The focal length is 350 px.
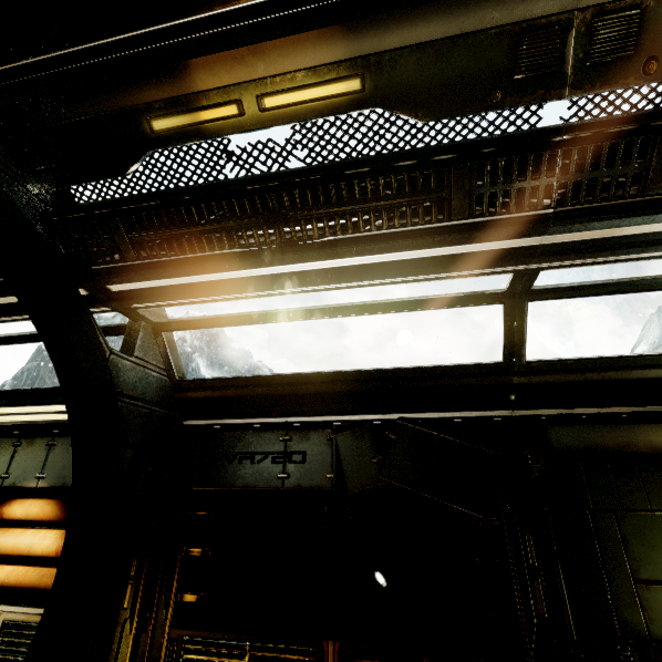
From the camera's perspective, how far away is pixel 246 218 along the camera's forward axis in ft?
8.23

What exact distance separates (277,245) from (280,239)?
0.15 feet

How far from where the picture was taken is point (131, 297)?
3.22 metres

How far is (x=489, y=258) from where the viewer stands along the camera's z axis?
102 inches

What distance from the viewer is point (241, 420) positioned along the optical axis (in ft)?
13.3

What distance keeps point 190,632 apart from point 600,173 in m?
4.91

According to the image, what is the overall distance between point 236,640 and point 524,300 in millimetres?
3980

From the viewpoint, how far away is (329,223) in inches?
97.1

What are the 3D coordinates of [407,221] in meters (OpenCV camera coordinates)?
(0.52, -0.74, 2.37)

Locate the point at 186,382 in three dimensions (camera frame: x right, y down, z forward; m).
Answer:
(-1.60, 0.57, 3.98)

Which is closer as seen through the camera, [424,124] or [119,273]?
[424,124]

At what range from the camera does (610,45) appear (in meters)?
1.78

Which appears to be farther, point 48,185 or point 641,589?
point 641,589

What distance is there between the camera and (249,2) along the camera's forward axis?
1949 millimetres

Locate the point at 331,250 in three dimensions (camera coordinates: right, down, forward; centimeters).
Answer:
(1, -58, 253)

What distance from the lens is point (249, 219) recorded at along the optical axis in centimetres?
251

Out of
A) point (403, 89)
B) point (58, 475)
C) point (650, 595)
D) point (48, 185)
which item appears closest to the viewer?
point (403, 89)

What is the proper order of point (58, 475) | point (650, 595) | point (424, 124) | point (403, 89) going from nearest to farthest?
point (403, 89), point (424, 124), point (650, 595), point (58, 475)

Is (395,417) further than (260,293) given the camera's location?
Yes

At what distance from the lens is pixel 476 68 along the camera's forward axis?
1.90m

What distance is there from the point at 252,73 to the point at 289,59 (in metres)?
0.24

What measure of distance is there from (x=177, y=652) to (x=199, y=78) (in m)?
4.66

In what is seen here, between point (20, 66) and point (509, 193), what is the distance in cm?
324
